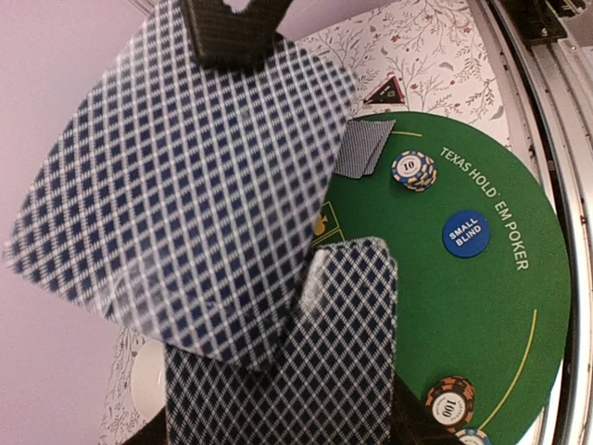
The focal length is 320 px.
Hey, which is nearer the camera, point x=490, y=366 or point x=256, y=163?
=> point x=256, y=163
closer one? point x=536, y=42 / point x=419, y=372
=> point x=419, y=372
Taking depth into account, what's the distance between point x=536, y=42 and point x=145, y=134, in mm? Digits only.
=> 475
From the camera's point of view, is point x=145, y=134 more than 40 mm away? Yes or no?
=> Yes.
